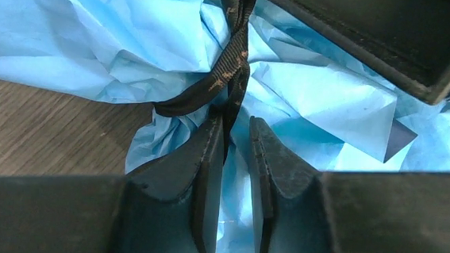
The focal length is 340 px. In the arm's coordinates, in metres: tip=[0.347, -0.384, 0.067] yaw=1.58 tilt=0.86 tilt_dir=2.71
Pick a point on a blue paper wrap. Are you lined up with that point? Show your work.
Blue paper wrap: at (61, 2)
Spot straight below the gripper: (233, 121)
Gap right in the image ~ -0.065 m
Gap up in the image ~ 0.046 m
Image right, in the arm's axes = (cos(yaw), sin(yaw)) = (cos(1.58), sin(1.58)) = (-0.009, 1.000)
Image up, in the arm's axes = (-sin(yaw), cos(yaw)) = (-1.000, -0.009)
Move = gap right * image right + gap up * image up = -0.065 * (-0.009, 1.000) + 0.046 * (-1.000, -0.009) = (-0.045, -0.065) m
Goal = tip + move = (0.347, -0.384) + (-0.045, -0.065) = (0.302, -0.449) m
Distance to move = sqrt((-0.045)**2 + (-0.065)**2) = 0.079 m
Lined up (within 0.02 m)? 0.079 >= 0.02, so no
